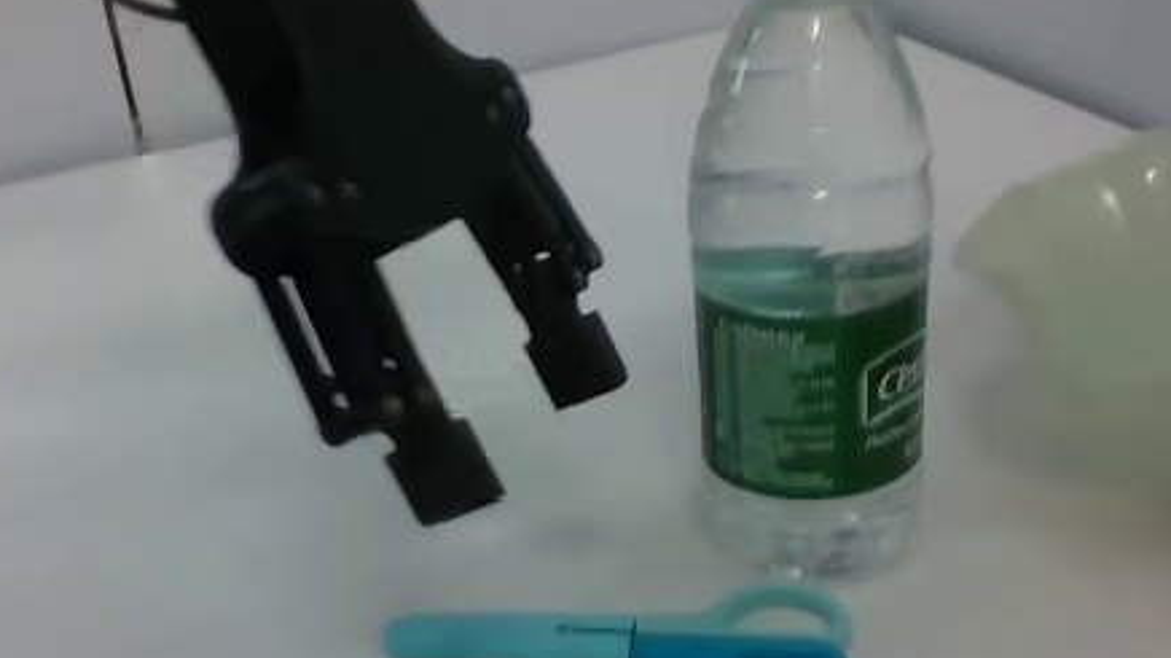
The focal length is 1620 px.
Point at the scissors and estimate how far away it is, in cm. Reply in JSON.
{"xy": [702, 645], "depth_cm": 41.7}
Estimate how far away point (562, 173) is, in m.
0.74
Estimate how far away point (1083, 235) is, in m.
0.52
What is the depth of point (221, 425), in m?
0.56
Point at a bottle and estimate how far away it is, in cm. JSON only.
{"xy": [809, 181], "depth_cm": 39.2}
